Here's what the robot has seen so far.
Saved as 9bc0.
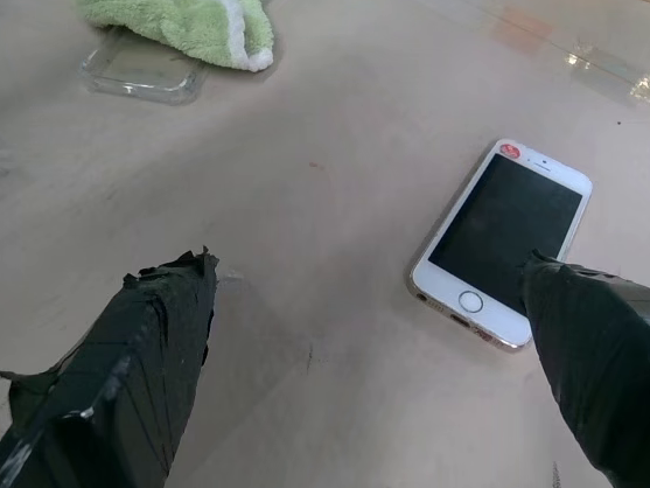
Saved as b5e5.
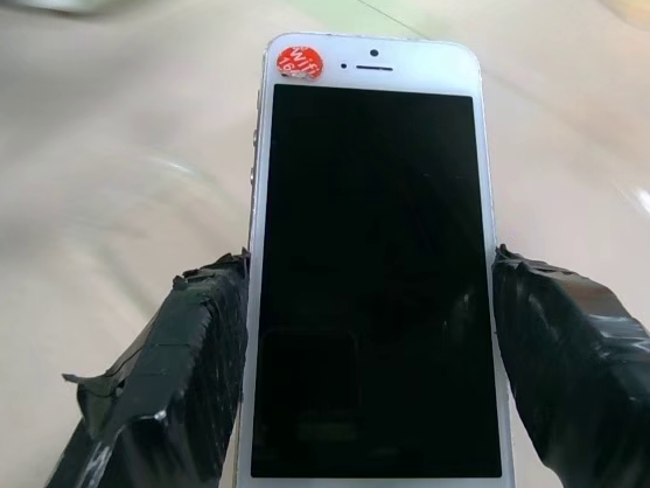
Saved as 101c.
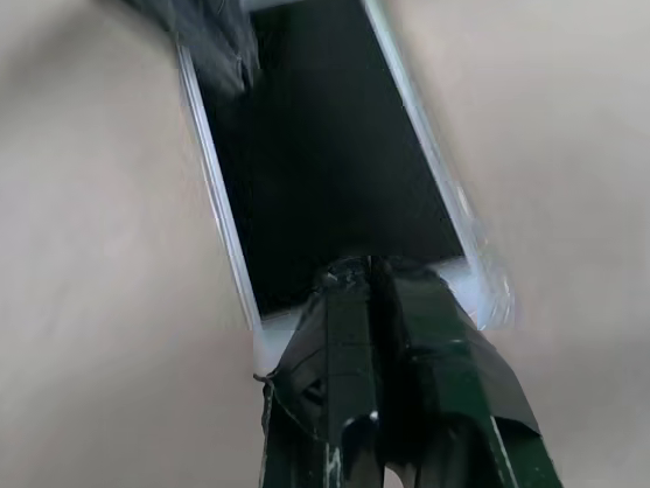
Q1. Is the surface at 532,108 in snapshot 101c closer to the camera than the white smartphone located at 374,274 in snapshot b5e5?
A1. No

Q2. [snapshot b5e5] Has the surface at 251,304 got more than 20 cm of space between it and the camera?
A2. No

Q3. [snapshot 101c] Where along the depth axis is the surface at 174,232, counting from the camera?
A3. About 11.7 cm

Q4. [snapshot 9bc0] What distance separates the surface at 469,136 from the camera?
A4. About 23.4 cm

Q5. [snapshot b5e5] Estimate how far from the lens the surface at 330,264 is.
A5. About 9.7 cm

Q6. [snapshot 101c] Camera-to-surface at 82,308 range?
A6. About 11.5 cm

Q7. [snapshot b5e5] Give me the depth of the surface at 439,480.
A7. About 8.8 cm

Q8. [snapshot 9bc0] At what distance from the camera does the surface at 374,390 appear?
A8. About 15.2 cm

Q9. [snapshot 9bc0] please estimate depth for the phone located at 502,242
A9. About 19.6 cm

